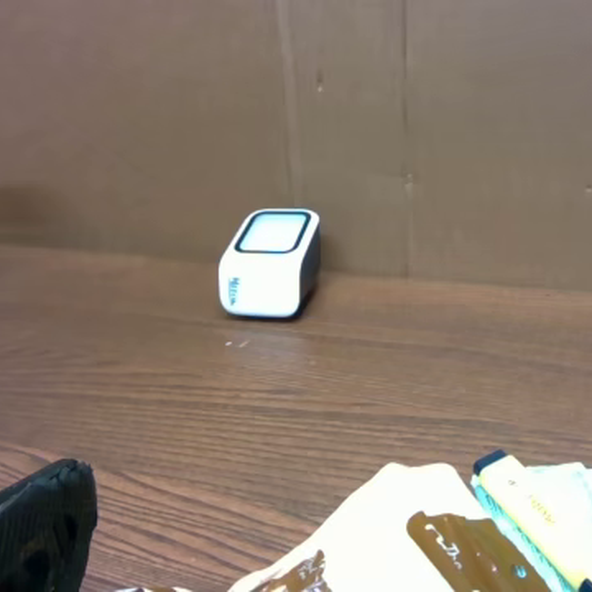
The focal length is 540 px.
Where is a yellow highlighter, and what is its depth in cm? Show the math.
Pixel: (536, 508)
Endpoints: (533, 541), (570, 508)
Apparent span = sqrt((570 - 533)**2 + (541 - 508)**2) = 50 px
Physical span ~ 2.7 cm
Depth = focal length * physical span / apparent span = 540 * 2.7 / 50 = 29.2 cm
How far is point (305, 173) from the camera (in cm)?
65.1
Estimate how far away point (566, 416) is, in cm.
40.4
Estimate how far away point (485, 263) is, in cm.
61.6
